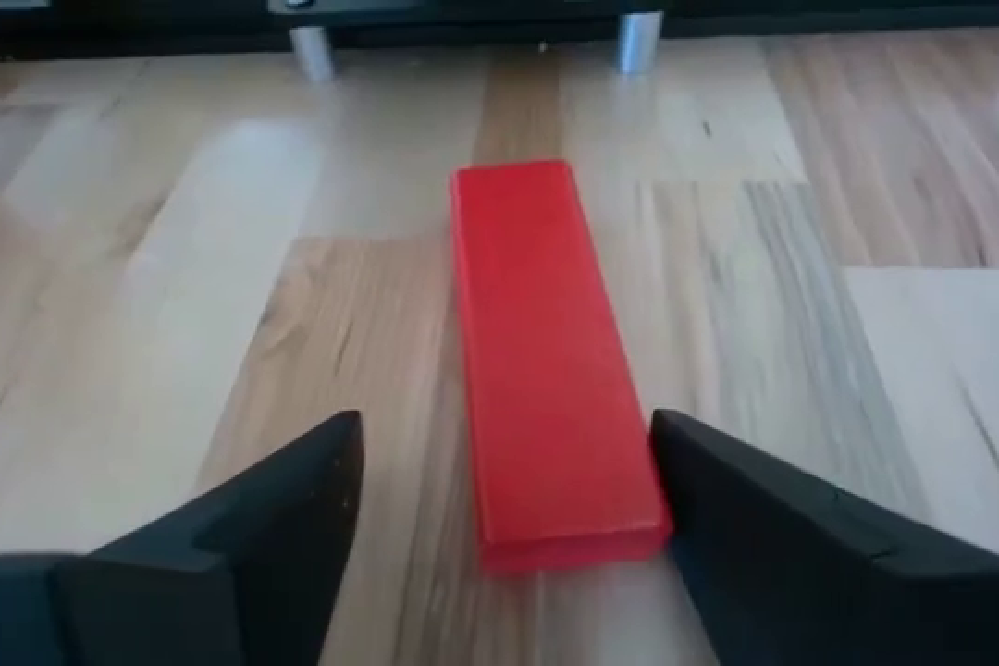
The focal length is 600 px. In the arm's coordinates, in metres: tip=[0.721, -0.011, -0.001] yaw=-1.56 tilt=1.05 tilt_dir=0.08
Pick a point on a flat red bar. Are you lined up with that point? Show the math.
Flat red bar: pixel (554, 378)
Spot straight below the gripper: (510, 438)
Offset right in the picture ≈ 0.008 m
Offset up in the picture ≈ 0.006 m
Picture right, in the arm's axes = (cos(yaw), sin(yaw)) = (cos(-1.56), sin(-1.56)) = (0.011, -1.000)
Picture up, in the arm's axes = (-sin(yaw), cos(yaw)) = (1.000, 0.011)
Move = offset right · picture right + offset up · picture up = 0.008 · (0.011, -1.000) + 0.006 · (1.000, 0.011) = (0.006, -0.008) m
Goal = tip + move = (0.721, -0.011) + (0.006, -0.008) = (0.727, -0.019) m
Distance to move = √(0.006² + (-0.008)²) = 0.010 m
Lined up (within 0.02 m)? 0.010 < 0.02, so yes
